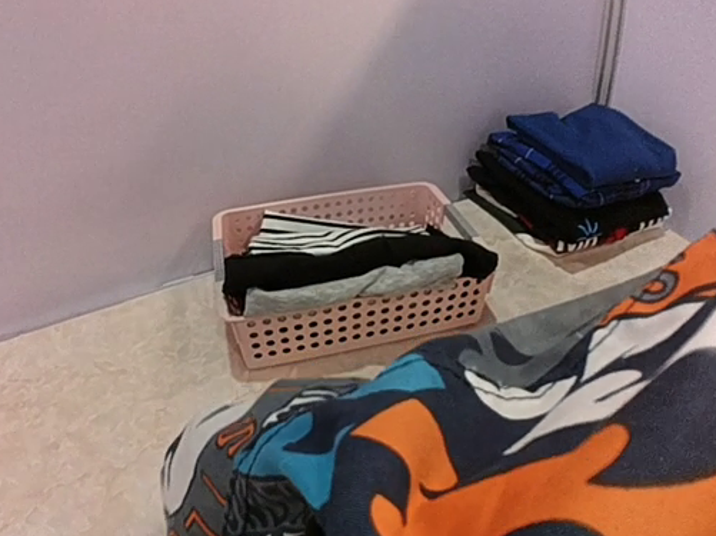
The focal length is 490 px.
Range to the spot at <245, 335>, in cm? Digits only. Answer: 46.0
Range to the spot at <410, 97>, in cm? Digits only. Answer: 65.7
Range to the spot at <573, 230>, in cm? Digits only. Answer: 59.3
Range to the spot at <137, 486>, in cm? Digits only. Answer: 38.1
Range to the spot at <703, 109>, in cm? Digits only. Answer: 64.7
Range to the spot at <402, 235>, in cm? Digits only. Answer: 47.3
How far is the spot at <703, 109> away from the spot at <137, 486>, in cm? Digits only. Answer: 94.7
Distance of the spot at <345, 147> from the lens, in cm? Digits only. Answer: 65.4
